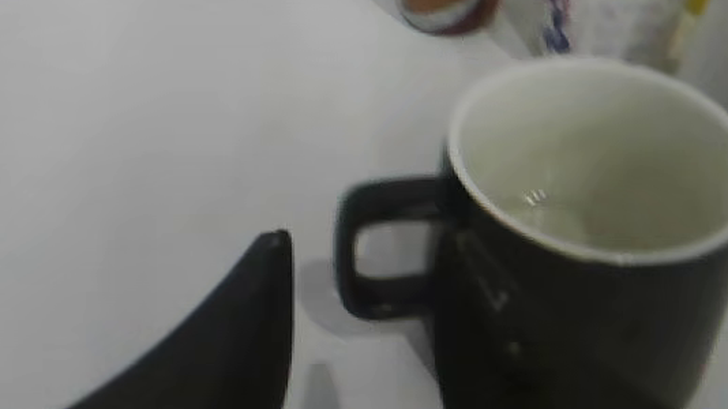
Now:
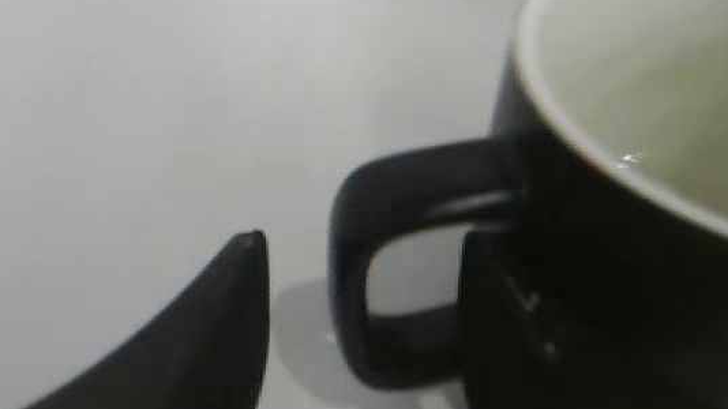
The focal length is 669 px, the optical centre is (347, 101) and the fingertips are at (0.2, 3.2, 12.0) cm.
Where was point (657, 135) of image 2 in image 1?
[559, 182]
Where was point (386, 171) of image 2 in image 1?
[370, 192]
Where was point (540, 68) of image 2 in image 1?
[458, 147]
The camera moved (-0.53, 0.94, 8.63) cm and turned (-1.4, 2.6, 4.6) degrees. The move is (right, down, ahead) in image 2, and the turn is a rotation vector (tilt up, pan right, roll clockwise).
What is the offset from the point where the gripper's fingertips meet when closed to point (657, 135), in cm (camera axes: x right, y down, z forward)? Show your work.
In image 1: (559, 182)
Lens distortion: small
Corrected for the turn = (559, 182) rotated by (1.4, -2.6, -4.6) degrees = (531, 149)
Shift in x = 531 - 657 = -126 px
Pixels from centre = 531 - 347 = 184 px
Depth = (focal length * move right - pixels from centre * move ahead) / shift = (669 * (-0.53) - 184 * 8.63) / (-126) = (-354.57 - 1587.92) / (-126) = -1942.49 / (-126) = 15.4 cm
Right of the camera = (x - centre x) * depth / focal length = (657 - 347) * 15.4 / 669 = 7.1 cm
Down from the camera = (y - centre y) * depth / focal length = (135 - 101) * 15.4 / 669 = 0.8 cm
Offset = (right, down, depth) - fingertips = (7.1, 0.8, 15.4) - (0.2, 3.2, 12.0) = (6.9, -2.4, 3.4) cm
Between the fingers? no
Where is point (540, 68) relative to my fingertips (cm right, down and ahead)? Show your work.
In image 1: (458, 147)
Lens distortion: small
Corrected for the turn = (458, 147) rotated by (1.4, -2.6, -4.6) degrees = (430, 123)
Shift in x = 430 - 540 = -110 px
Pixels from centre = 430 - 347 = 83 px
Depth = (focal length * move right - pixels from centre * move ahead) / shift = (669 * (-0.53) - 83 * 8.63) / (-110) = (-354.57 - 716.29) / (-110) = -1070.86 / (-110) = 9.7 cm
Right of the camera = (x - centre x) * depth / focal length = (540 - 347) * 9.7 / 669 = 2.8 cm
Down from the camera = (y - centre y) * depth / focal length = (68 - 101) * 9.7 / 669 = -0.5 cm
Offset = (right, down, depth) - fingertips = (2.8, -0.5, 9.7) - (0.2, 3.2, 12.0) = (2.6, -3.7, -2.3) cm
Between the fingers? no
